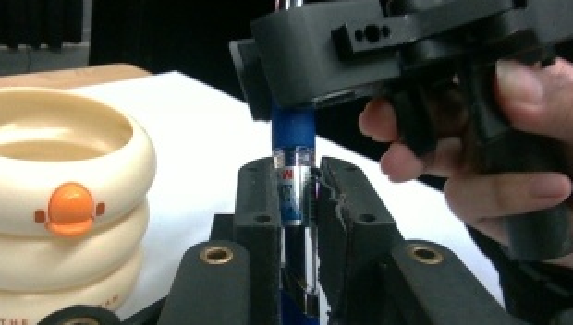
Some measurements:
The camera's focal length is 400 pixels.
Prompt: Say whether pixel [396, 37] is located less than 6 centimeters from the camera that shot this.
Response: No.

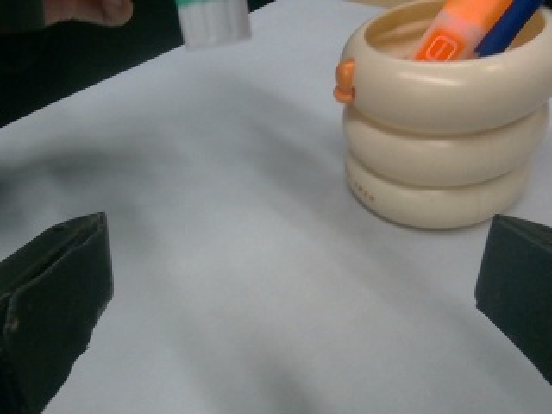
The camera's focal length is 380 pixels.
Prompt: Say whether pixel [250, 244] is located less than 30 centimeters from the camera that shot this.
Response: Yes.

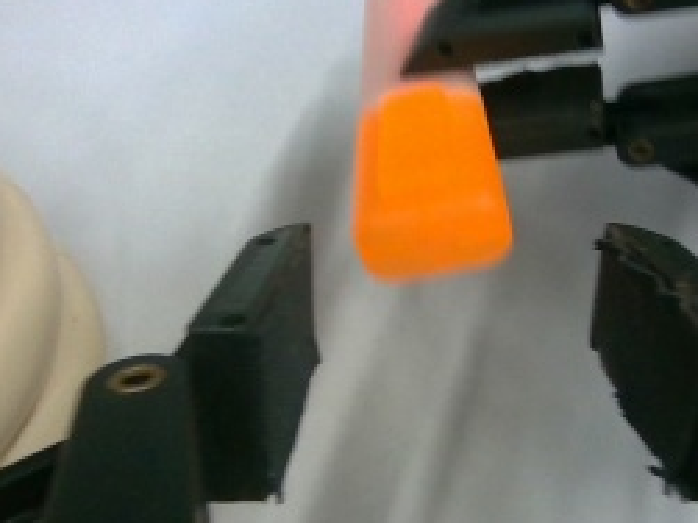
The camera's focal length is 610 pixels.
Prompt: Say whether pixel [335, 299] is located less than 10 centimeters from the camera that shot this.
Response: No.

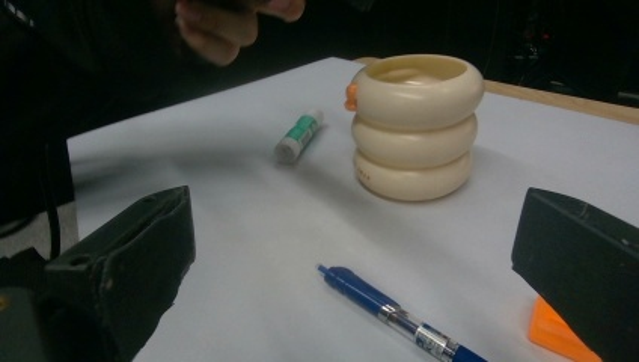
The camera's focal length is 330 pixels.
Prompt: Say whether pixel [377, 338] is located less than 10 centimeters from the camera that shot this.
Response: No.

